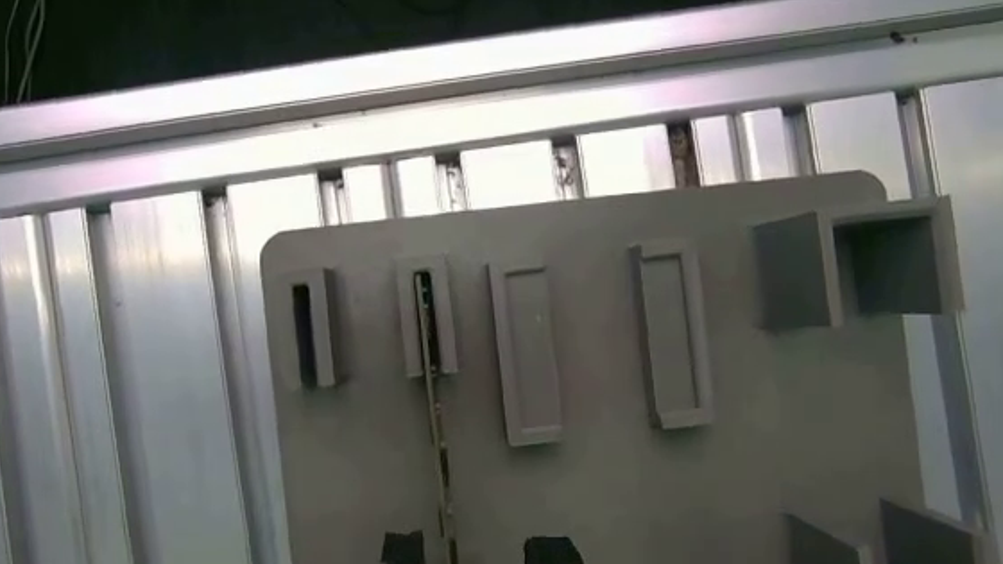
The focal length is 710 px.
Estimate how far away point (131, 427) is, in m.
0.238
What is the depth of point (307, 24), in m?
1.076
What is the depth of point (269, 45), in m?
1.075
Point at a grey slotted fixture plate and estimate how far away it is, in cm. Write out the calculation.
Pixel: (676, 516)
Opposite edges: (286, 484), (912, 412)
Size in the image = √((912 - 286)² + (484 - 412)²) = 630 px
True size ≈ 20.6 cm
Depth = focal length · true size / size in the image = 710 · 20.6 / 630 = 23.2 cm
